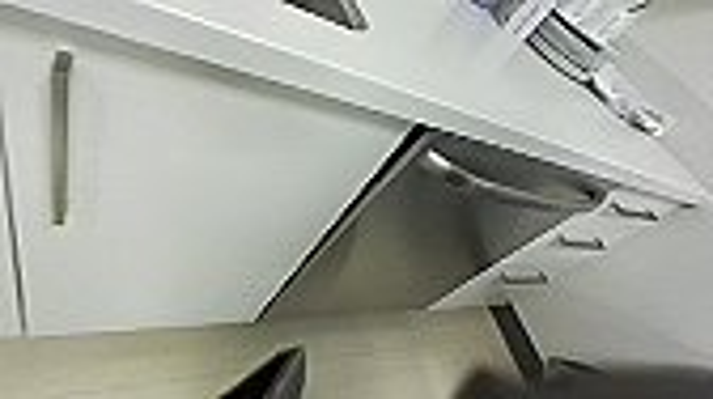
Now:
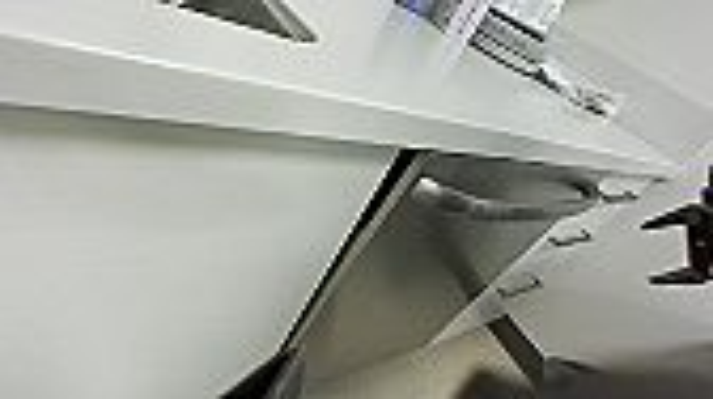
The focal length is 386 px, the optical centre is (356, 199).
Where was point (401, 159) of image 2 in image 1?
[413, 132]
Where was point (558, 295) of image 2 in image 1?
[562, 295]
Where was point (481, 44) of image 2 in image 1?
[537, 45]
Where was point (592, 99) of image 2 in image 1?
[638, 115]
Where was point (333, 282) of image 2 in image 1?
[348, 221]
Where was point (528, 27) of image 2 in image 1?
[585, 35]
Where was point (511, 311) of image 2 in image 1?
[515, 301]
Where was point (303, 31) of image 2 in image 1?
[360, 19]
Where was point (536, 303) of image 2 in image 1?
[539, 298]
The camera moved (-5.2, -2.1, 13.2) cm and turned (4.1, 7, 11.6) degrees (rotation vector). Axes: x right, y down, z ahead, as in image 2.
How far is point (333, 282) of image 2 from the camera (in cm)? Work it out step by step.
Same point in image 1: (348, 221)
Lens distortion: small
Without the rotation = (348, 221) rotated by (-4.1, -7, -11.6) degrees = (308, 255)
Disparity in y = 255 - 282 = -27 px
Pixels from centre = 255 - 199 = 56 px
Depth = (focal length * move down - pixels from centre * move ahead) / disparity = (386 * (-2.1) - 56 * 13.2) / (-27) = (-810.6 - 739.2) / (-27) = -1549.8 / (-27) = 57.4 cm
